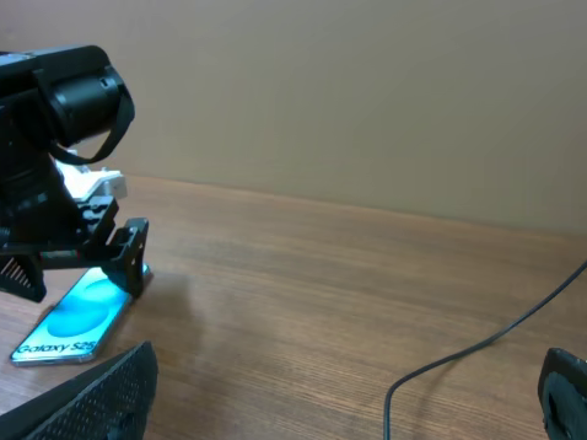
Ignoring left-right and up-down, how far ahead of the fingers along the gripper's pointing direction is the phone?
[a] 0.196 m [b] 0.121 m [c] 0.318 m [d] 0.515 m
[a] 0.196 m
My fingers vs the phone: how far apart, left to right?
[a] left by 0.251 m [b] right by 0.251 m
[a] left by 0.251 m
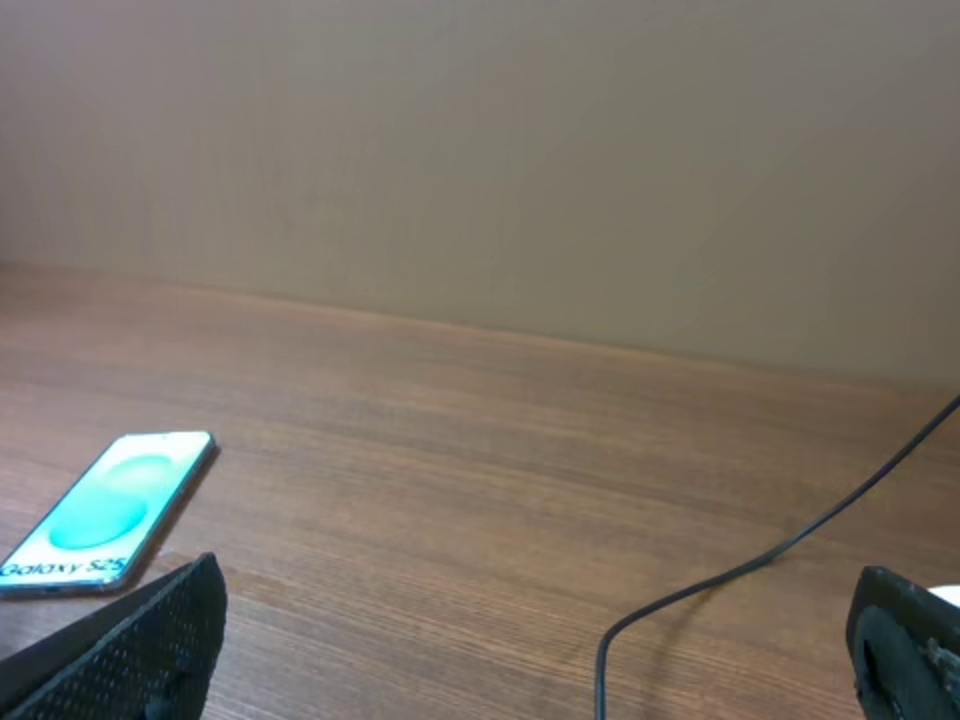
Ignoring left-right and up-down, how far ahead of the fingers along the gripper's pointing direction is the phone?
[a] 0.414 m [b] 0.201 m
[b] 0.201 m
My fingers vs the phone: how far apart, left to right?
[a] left by 0.252 m [b] right by 0.252 m
[a] left by 0.252 m
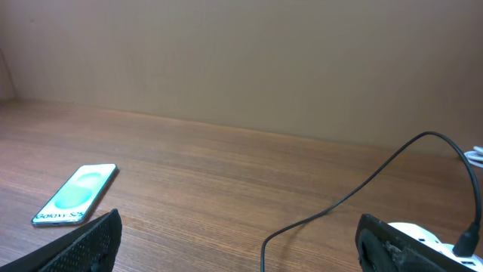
Ignoring left-right and up-down, how far ahead of the fingers along the gripper's pointing direction is the phone?
[a] 0.199 m [b] 0.101 m
[a] 0.199 m
My fingers vs the phone: how far apart, left to right?
[a] left by 0.251 m [b] right by 0.251 m
[a] left by 0.251 m
